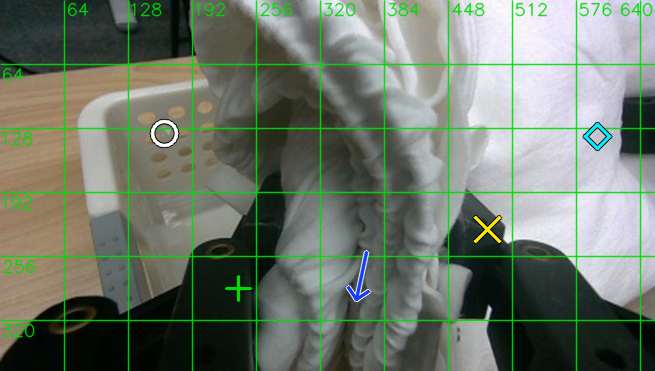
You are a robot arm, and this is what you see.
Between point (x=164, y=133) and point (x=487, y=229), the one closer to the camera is point (x=487, y=229).
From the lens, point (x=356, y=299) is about 3.0in away.
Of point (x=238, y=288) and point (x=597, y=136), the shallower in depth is point (x=238, y=288).
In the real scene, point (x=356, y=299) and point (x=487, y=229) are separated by 1.3in, point to point.
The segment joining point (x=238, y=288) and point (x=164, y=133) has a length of 6.1in.
